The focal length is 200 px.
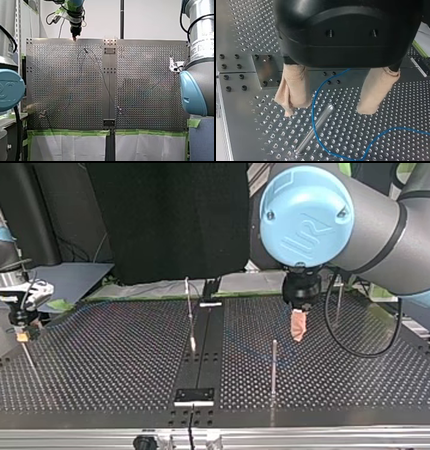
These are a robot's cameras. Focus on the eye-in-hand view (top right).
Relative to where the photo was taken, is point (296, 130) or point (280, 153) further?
point (296, 130)

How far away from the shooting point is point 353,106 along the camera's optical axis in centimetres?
52.0

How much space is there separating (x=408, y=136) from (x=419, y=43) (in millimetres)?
593

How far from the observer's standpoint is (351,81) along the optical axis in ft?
1.904

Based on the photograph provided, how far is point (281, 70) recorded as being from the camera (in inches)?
19.66

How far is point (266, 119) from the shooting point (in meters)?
0.406

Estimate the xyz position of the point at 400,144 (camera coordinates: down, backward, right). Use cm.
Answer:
(15.8, -49.8, 19.1)

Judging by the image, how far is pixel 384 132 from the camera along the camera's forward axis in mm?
500

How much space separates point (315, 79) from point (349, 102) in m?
0.106

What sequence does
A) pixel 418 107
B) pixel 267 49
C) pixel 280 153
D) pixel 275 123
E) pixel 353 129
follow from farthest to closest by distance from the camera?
1. pixel 418 107
2. pixel 267 49
3. pixel 353 129
4. pixel 275 123
5. pixel 280 153

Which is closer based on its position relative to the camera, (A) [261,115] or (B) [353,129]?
(A) [261,115]

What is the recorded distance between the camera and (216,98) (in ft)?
1.330

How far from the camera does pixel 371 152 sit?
0.448 m

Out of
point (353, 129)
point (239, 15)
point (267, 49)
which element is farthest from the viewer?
point (239, 15)

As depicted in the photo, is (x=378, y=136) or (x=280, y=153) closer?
(x=280, y=153)

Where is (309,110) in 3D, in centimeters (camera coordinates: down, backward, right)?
(6.7, -45.5, -3.1)

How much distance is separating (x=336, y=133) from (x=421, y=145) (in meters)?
0.249

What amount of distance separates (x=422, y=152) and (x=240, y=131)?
0.439 meters

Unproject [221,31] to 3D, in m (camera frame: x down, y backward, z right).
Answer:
(-0.118, -0.505, -0.247)

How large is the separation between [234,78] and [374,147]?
34.2 cm

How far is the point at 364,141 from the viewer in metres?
0.462

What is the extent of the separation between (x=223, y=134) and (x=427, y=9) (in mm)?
1282

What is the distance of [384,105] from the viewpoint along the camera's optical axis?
56.9 cm
